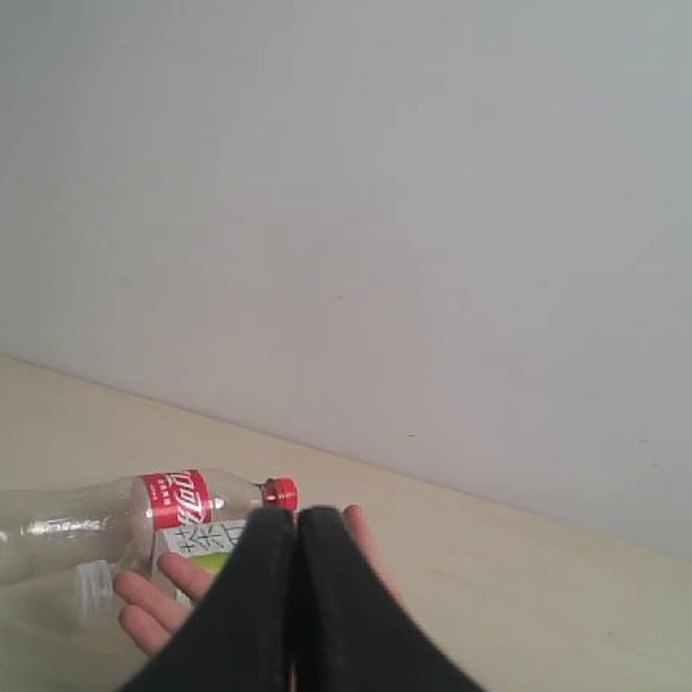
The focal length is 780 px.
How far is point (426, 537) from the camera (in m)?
0.67
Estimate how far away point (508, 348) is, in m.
0.69
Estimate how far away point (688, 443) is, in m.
0.67
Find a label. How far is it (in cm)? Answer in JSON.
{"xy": [178, 495], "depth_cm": 57.4}
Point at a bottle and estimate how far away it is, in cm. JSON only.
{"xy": [34, 532], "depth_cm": 55.8}
